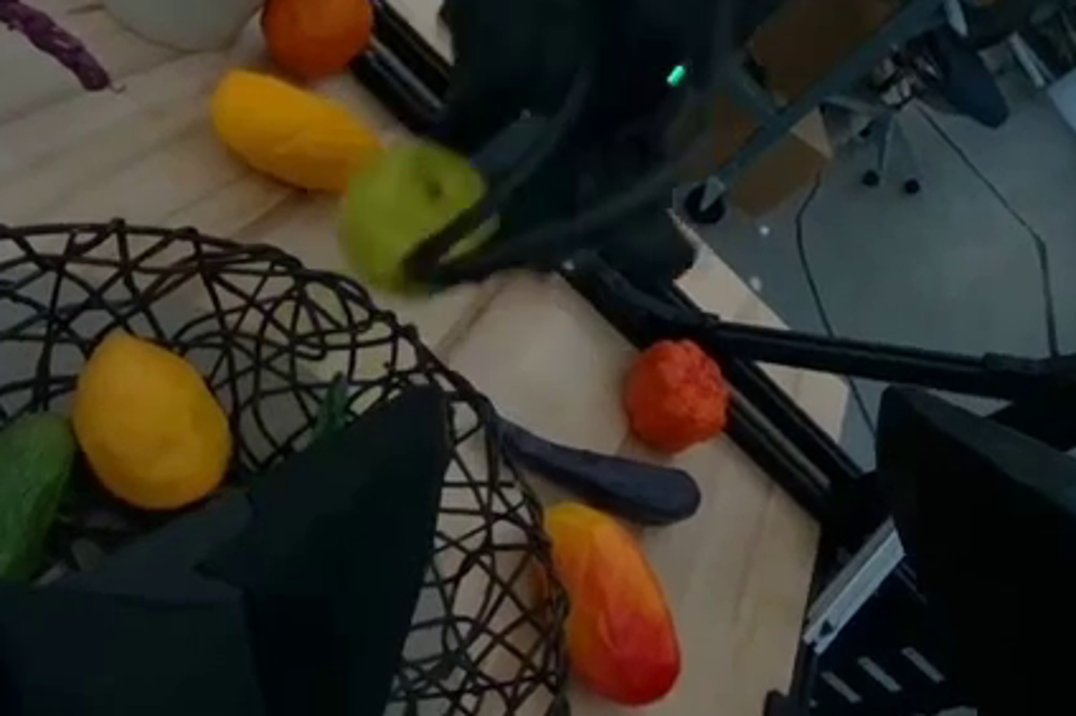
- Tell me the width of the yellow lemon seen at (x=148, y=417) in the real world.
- 6.7 cm
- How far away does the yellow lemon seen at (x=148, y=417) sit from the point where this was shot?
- 33.4 cm
